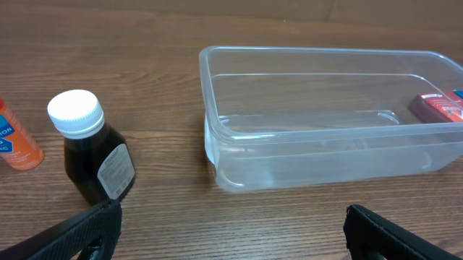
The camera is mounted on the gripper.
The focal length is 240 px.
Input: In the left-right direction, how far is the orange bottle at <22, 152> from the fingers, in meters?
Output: Something like 0.199 m left.
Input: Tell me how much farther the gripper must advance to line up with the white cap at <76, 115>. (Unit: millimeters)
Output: 65 mm ahead.
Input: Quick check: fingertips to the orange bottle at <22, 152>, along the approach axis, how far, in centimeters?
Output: About 11.7 cm, forward only.
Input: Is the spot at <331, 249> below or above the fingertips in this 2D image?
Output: The spot at <331, 249> appears below the fingertips in the 2D image.
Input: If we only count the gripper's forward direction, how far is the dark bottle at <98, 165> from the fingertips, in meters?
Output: Around 0.075 m forward.
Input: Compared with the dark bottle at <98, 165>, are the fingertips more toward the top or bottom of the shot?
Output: The fingertips are closer to the bottom edge than the dark bottle at <98, 165>.
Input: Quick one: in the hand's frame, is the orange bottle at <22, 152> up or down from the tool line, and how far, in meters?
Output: Move the gripper 0.044 m down.
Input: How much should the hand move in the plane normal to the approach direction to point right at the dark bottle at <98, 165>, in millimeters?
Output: It's 100 mm left and 29 mm down.
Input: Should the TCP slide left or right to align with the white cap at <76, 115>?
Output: Left, as far as I can tell.
